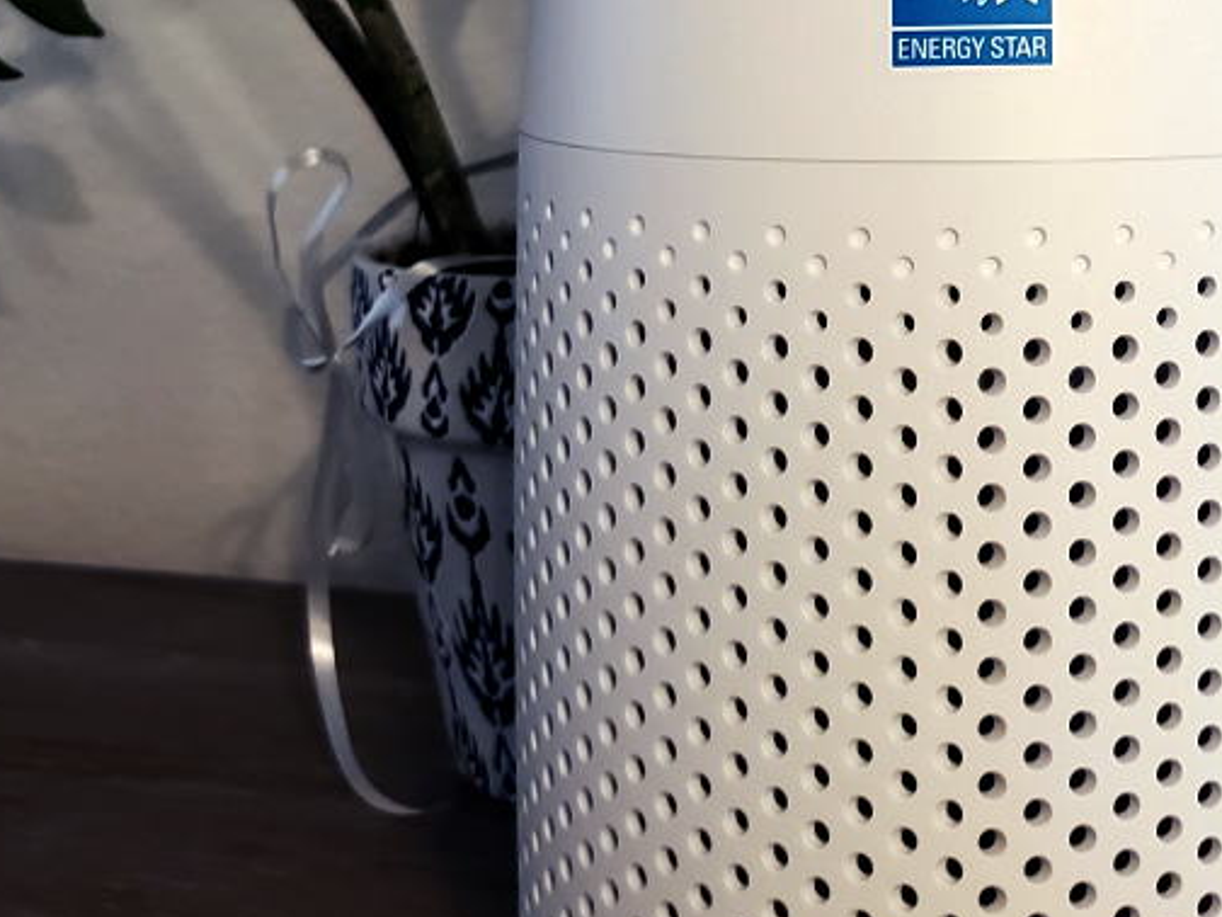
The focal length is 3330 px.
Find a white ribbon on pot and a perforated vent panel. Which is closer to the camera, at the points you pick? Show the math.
White ribbon on pot: pixel (338, 406), depth ≈ 95.2 cm
Perforated vent panel: pixel (985, 668), depth ≈ 69.5 cm
Compare the depths: 69.5 < 95.2
Closer to the camera: perforated vent panel
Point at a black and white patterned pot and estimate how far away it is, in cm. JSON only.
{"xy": [449, 479], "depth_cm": 90.3}
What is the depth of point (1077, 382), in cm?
68.9
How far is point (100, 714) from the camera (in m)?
1.020
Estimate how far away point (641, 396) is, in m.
0.715
